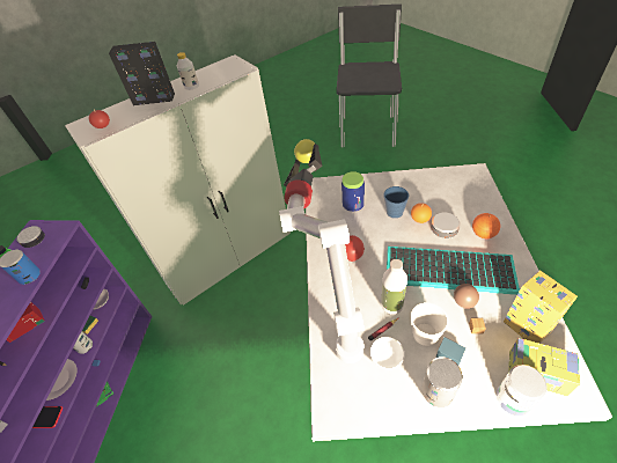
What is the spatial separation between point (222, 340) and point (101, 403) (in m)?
0.592

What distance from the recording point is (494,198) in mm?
1320

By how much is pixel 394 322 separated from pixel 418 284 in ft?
0.455

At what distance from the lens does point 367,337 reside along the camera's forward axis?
1046 mm

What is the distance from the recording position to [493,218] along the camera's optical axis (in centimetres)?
117.3

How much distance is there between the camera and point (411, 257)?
46.29 inches

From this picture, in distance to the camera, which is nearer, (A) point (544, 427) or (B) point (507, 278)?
(B) point (507, 278)

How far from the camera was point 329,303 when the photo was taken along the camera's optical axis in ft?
3.681

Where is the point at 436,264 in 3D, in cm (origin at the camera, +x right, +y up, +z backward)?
(37.1, -9.6, -115.3)

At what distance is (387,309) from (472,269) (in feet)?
0.926

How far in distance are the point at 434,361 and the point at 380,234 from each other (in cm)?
48.0

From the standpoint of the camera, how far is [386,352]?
1.010 meters

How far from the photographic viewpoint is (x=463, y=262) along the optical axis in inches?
45.30

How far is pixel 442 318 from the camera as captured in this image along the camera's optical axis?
991mm

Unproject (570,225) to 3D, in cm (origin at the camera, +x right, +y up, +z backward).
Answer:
(154.7, 3.6, -233.1)

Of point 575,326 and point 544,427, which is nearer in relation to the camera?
point 544,427

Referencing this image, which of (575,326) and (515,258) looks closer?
(515,258)

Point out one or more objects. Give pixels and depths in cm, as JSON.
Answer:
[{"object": "cup", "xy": [428, 323], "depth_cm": 104.4}, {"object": "can", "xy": [441, 382], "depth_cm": 84.6}]
